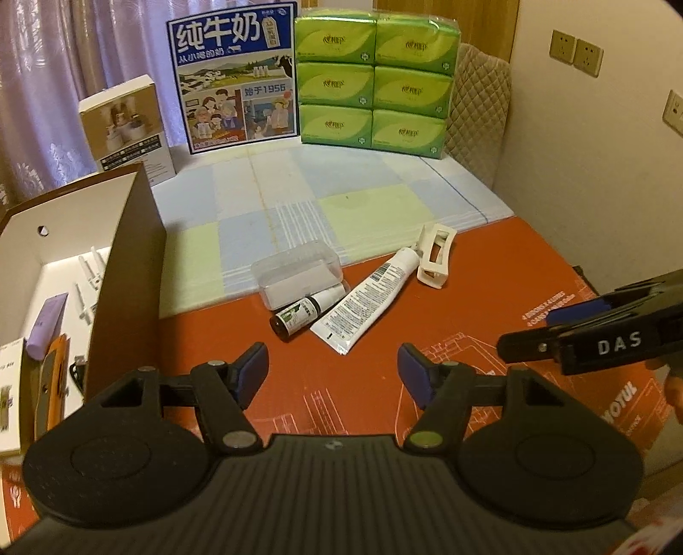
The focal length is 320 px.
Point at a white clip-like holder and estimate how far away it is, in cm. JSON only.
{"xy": [435, 256], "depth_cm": 35.3}
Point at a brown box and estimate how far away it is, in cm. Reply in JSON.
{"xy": [128, 273], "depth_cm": 24.6}
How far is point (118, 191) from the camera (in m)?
0.33
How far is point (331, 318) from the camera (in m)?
0.32
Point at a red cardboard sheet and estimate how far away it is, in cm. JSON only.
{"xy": [490, 273], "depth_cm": 36.5}
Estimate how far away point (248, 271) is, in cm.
36.2
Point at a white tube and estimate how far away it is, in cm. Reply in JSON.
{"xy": [366, 308], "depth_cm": 32.0}
